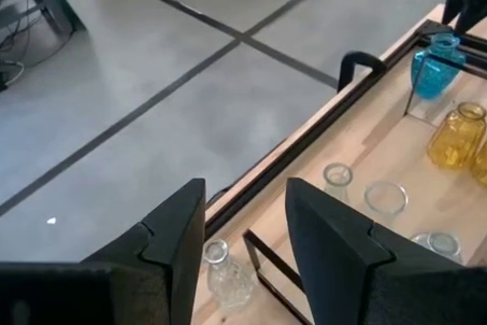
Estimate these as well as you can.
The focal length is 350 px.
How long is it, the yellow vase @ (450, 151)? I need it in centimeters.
About 11.2 cm, I think.

